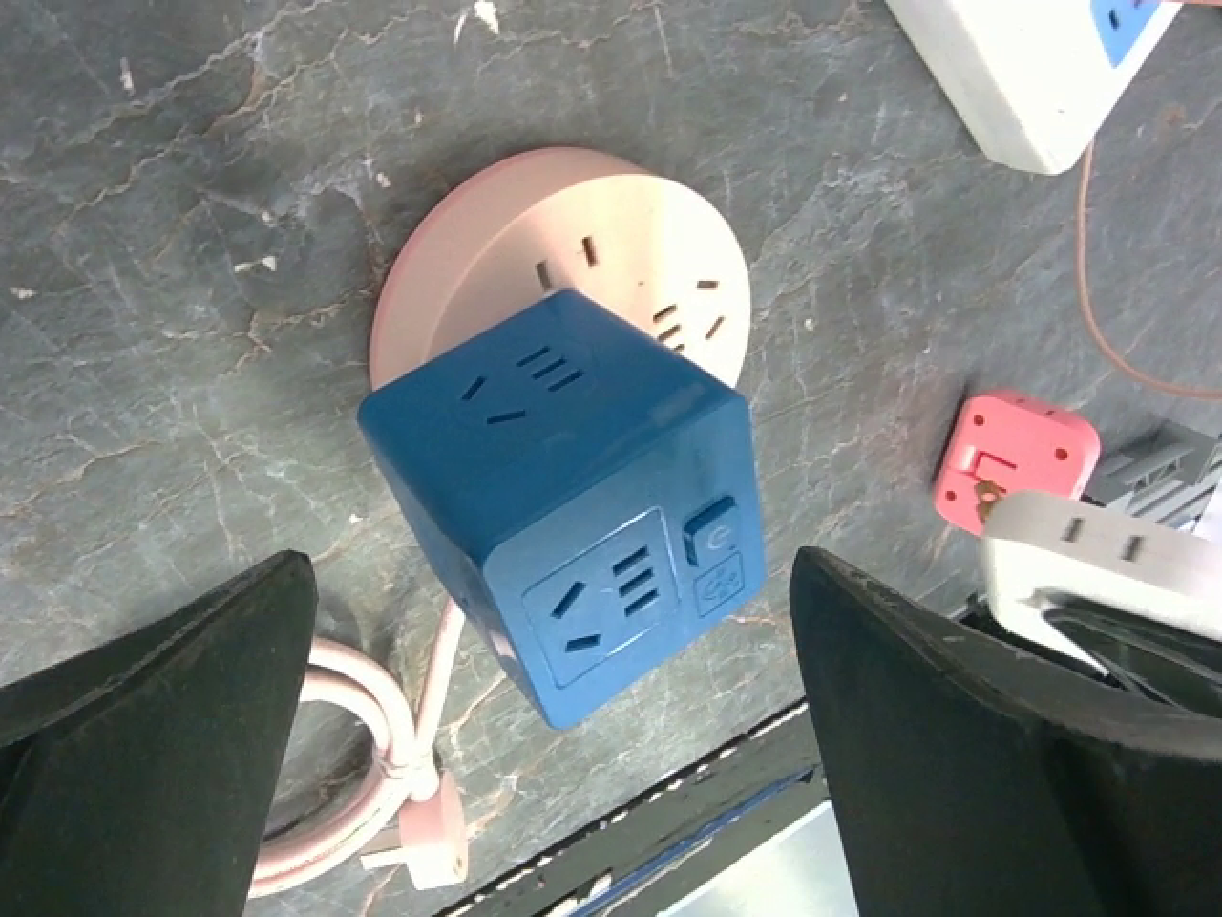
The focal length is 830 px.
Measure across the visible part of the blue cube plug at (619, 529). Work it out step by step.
True span ≈ 8.0 cm
Opposite edges: (482, 334), (696, 637)
Span in the image = √((696 − 482)² + (637 − 334)²) = 371 px
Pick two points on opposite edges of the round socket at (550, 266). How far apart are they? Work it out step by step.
True span ≈ 9.1 cm
Opposite edges: (393, 268), (746, 264)
Span in the image = √((746 − 393)² + (268 − 264)²) = 353 px
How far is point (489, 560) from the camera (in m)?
0.136
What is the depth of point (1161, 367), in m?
0.485
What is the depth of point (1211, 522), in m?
0.678
